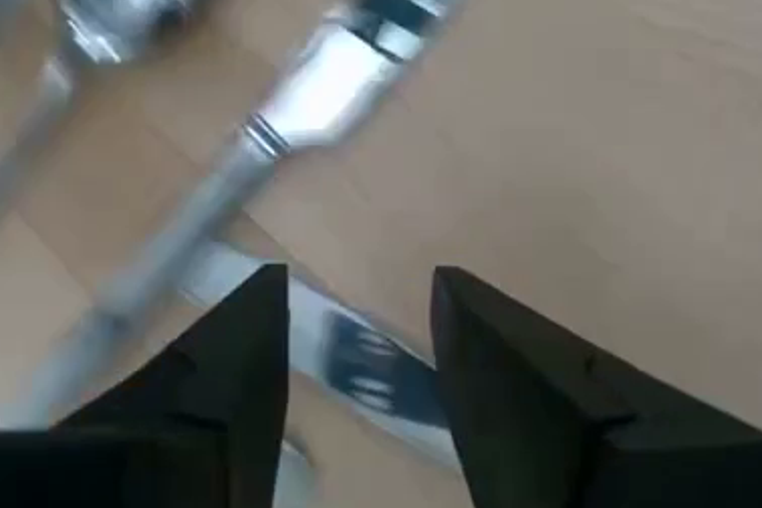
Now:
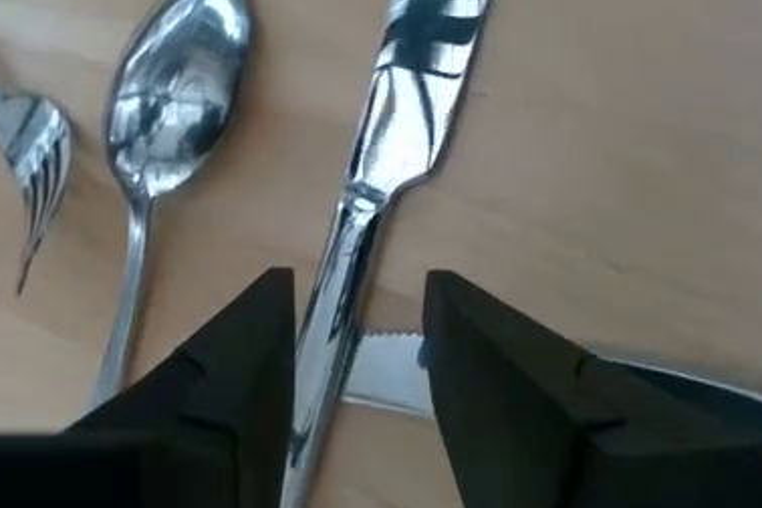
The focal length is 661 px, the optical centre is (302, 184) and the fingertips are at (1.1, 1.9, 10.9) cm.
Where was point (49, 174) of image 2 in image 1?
out of view
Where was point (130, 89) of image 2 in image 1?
out of view
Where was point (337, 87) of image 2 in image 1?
[284, 31]
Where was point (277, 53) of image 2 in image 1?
out of view
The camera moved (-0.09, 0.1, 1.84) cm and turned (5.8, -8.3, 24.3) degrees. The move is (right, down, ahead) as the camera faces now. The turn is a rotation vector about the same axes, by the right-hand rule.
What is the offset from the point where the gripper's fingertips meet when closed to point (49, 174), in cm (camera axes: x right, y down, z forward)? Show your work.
Same point in image 1: out of view, so can't triangulate
Depth ≈ 19.9 cm
Right of the camera = (x − centre x) × depth / focal length = (49 − 302) × 19.9 / 661 = -7.6 cm
Down from the camera = (y − centre y) × depth / focal length = (174 − 184) × 19.9 / 661 = -0.3 cm
From the fingertips = (right, down, depth) − fingertips = (-7.6, -0.3, 19.9) − (1.1, 1.9, 10.9) = (-8.7, -2.2, 9.0) cm
Is that point where the fingertips would close? no
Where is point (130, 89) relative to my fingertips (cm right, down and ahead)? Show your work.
Same point in image 1: out of view, so can't triangulate
Depth ≈ 18.2 cm
Right of the camera = (x − centre x) × depth / focal length = (130 − 302) × 18.2 / 661 = -4.7 cm
Down from the camera = (y − centre y) × depth / focal length = (89 − 184) × 18.2 / 661 = -2.6 cm
From the fingertips = (right, down, depth) − fingertips = (-4.7, -2.6, 18.2) − (1.1, 1.9, 10.9) = (-5.8, -4.5, 7.3) cm
Is that point where the fingertips would close? no
